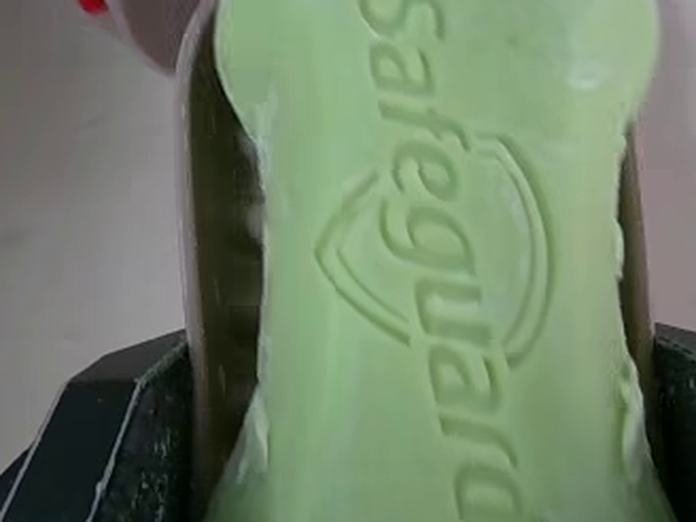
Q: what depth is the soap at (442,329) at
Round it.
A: I'd say 0.07 metres.
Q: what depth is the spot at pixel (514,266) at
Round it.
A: I'd say 0.07 metres.
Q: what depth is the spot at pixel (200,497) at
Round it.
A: I'd say 0.08 metres.
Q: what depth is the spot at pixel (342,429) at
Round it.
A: I'd say 0.07 metres.
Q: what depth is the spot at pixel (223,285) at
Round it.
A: I'd say 0.09 metres.
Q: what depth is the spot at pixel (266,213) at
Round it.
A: I'd say 0.08 metres.
